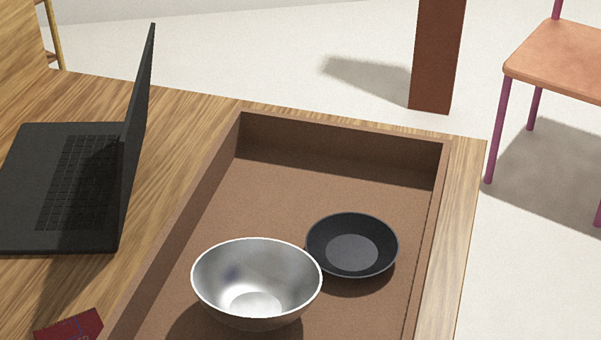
Tell me: the bowl near column 256, row 282 or the laptop near column 74, row 179, which is nearer the camera? Answer: The bowl is the nearer one.
Which one is more distant from the lens: the plate near column 352, row 244 or the point at column 370, row 113? Answer: Probably the point at column 370, row 113.
The point at column 168, row 164 nearer to the lens than the point at column 462, row 332? Answer yes or no. Answer: yes
Compare the point at column 222, row 227 with the point at column 205, row 127: which one is closer to the camera? Answer: It's the point at column 222, row 227.
